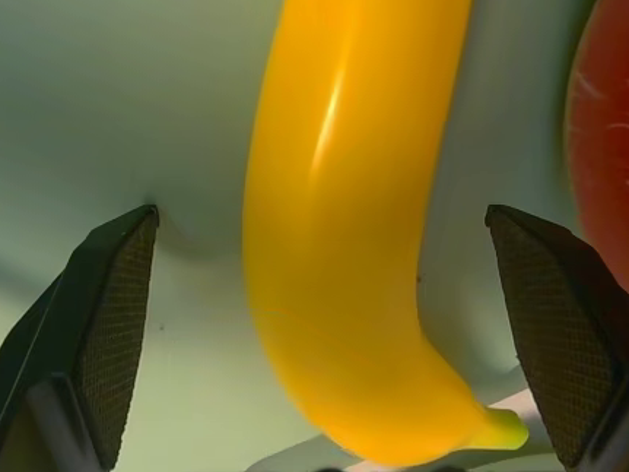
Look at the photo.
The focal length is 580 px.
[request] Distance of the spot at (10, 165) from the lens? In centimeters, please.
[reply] 11.9 cm
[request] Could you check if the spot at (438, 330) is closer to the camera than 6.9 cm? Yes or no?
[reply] No
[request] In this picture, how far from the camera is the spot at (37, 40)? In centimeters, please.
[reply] 10.6 cm
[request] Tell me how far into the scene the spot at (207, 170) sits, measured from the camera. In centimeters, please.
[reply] 12.8 cm
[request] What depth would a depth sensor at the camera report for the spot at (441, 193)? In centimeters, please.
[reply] 14.4 cm
